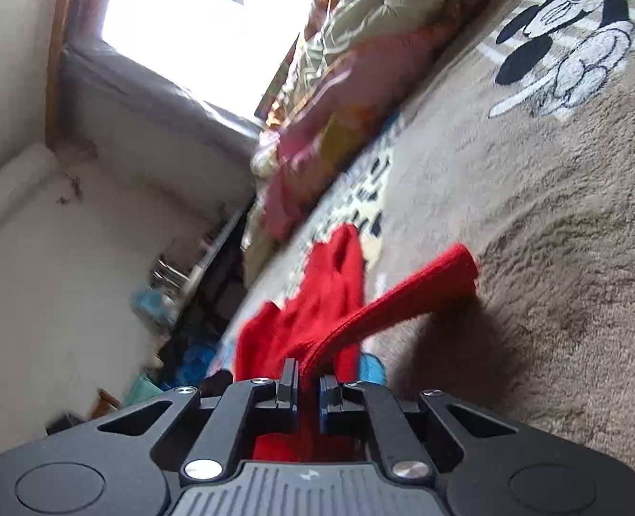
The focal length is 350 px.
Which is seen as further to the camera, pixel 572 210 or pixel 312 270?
pixel 312 270

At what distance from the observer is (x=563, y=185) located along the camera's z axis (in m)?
0.126

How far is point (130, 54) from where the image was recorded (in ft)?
5.349

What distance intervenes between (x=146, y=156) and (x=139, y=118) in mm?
288

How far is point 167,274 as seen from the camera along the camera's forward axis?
5.942 feet

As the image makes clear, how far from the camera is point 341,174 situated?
72.6cm

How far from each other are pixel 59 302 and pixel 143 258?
62.6 centimetres

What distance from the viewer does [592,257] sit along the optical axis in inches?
3.77

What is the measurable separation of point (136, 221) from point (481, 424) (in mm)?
2465

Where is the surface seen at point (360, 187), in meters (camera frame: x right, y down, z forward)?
(0.061, -0.101, 0.497)

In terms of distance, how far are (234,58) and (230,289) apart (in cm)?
144.5

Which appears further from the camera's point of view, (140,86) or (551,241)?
(140,86)

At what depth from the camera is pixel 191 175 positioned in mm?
2181

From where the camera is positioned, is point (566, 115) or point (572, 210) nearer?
point (572, 210)

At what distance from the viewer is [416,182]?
0.977 feet

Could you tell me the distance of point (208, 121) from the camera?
5.645 feet

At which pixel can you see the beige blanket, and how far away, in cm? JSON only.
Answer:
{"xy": [573, 258], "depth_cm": 10.4}

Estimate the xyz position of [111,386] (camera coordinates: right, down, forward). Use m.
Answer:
(-1.125, 0.681, 1.593)
